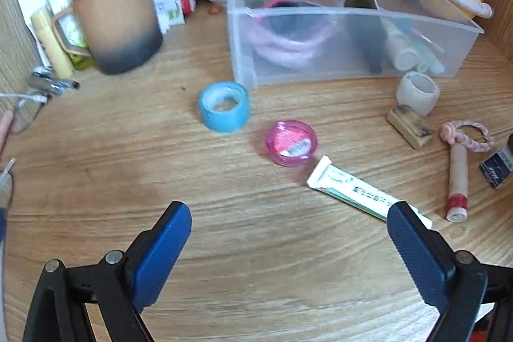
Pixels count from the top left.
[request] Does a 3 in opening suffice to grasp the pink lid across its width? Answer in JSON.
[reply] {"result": true}
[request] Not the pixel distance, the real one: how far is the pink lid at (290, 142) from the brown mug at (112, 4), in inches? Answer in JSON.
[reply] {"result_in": 8.1}
